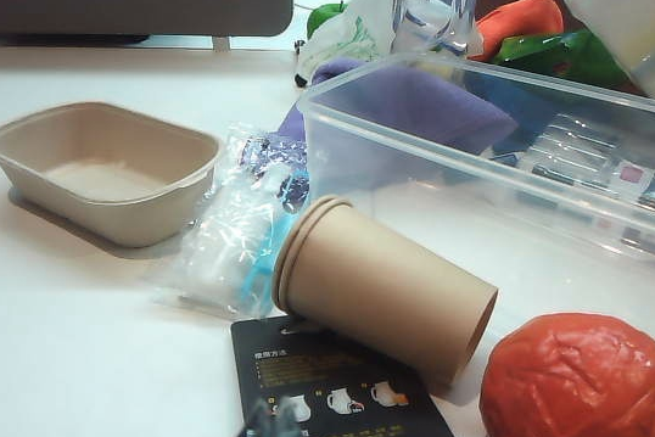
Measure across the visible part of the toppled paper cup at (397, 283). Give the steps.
Actual size ~ 5.9 cm
Edge pixels: (364, 345), (419, 244)
Size in the image = sqrt((419 - 364)**2 + (345 - 244)**2) = 115 px
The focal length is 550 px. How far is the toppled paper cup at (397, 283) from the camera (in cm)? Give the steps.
Depth = focal length * actual size / size in the image = 550 * 5.9 / 115 = 28.2 cm
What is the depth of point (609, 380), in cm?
19.7
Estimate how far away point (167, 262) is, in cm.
36.5
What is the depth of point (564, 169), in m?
0.427
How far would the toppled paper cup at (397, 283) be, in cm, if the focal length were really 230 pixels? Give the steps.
Depth = focal length * actual size / size in the image = 230 * 5.9 / 115 = 11.8 cm
